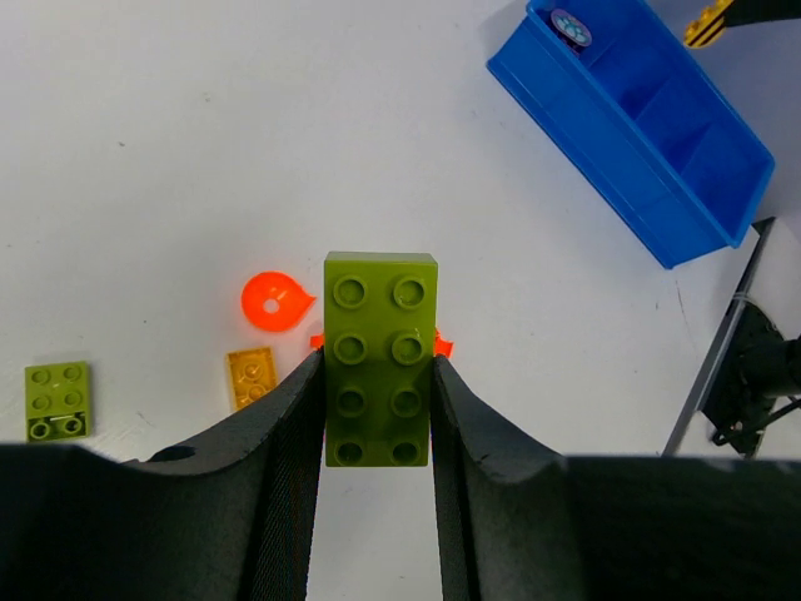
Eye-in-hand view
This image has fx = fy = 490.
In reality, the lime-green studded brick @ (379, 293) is 1 in wide.
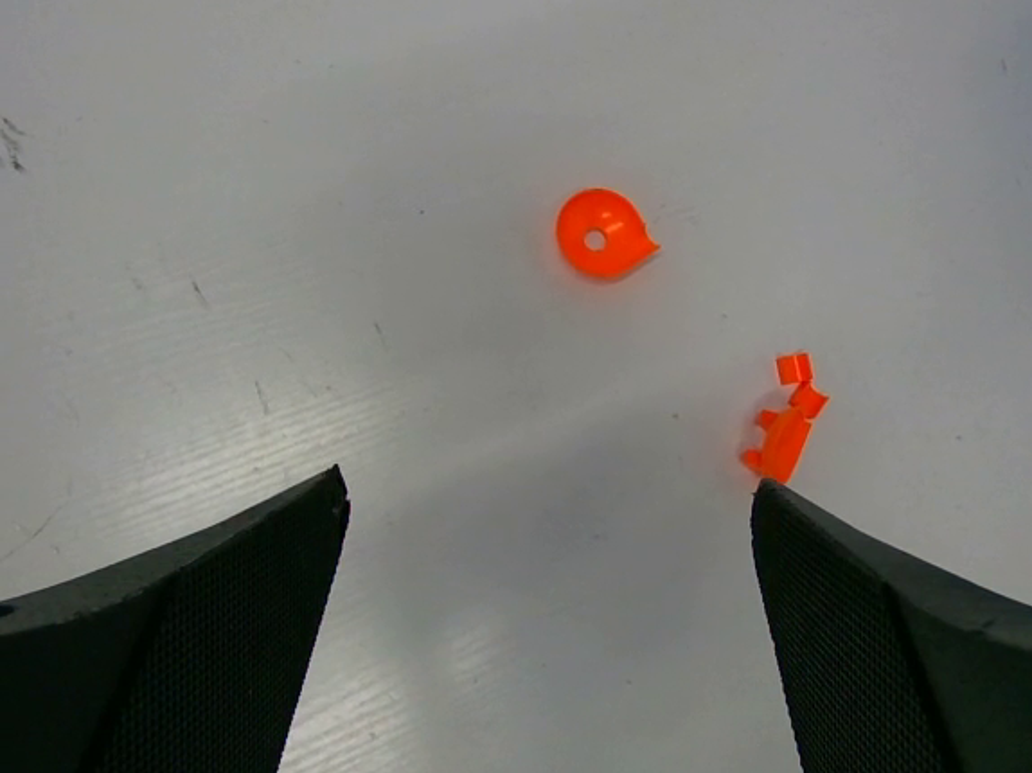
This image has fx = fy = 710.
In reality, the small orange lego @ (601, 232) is 2 in wide.
